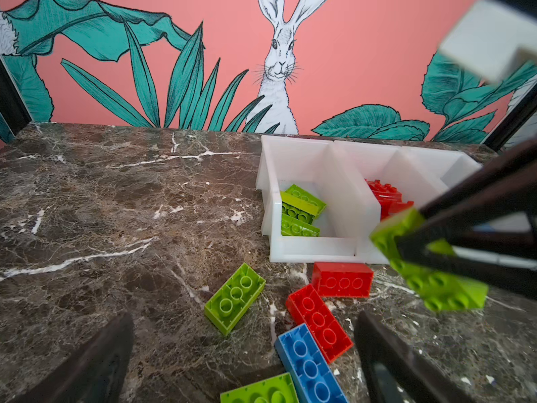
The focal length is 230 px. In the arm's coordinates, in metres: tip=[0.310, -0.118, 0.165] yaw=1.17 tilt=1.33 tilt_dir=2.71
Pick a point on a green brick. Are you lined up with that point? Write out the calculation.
Green brick: at (231, 301)
Where the gripper would land, going straight down: (216, 402)
Offset right in the image ≈ 0.008 m
Offset up in the image ≈ 0.073 m
Image right, in the arm's axes = (cos(yaw), sin(yaw)) = (cos(1.17), sin(1.17)) = (0.390, 0.921)
Image up, in the arm's axes = (-sin(yaw), cos(yaw)) = (-0.921, 0.390)
Move = offset right × image right + offset up × image up = 0.008 × (0.390, 0.921) + 0.073 × (-0.921, 0.390) = (-0.064, 0.036) m
Goal = tip + move = (0.310, -0.118) + (-0.064, 0.036) = (0.246, -0.082) m
Length of the move = √((-0.064)² + 0.036²) = 0.073 m
Lined up (within 0.02 m)? 0.073 ≥ 0.02, so no
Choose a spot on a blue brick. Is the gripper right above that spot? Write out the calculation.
Blue brick: at (300, 354)
Where the gripper would land, going straight down: (216, 402)
Offset right in the image ≈ 0.074 m
Offset up in the image ≈ 0.029 m
Image right, in the arm's axes = (cos(yaw), sin(yaw)) = (cos(1.17), sin(1.17)) = (0.390, 0.921)
Image up, in the arm's axes = (-sin(yaw), cos(yaw)) = (-0.921, 0.390)
Move = offset right × image right + offset up × image up = 0.074 × (0.390, 0.921) + 0.029 × (-0.921, 0.390) = (0.002, 0.079) m
Goal = tip + move = (0.310, -0.118) + (0.002, 0.079) = (0.312, -0.039) m
Length of the move = √(0.002² + 0.079²) = 0.079 m
Lined up (within 0.02 m)? 0.079 ≥ 0.02, so no
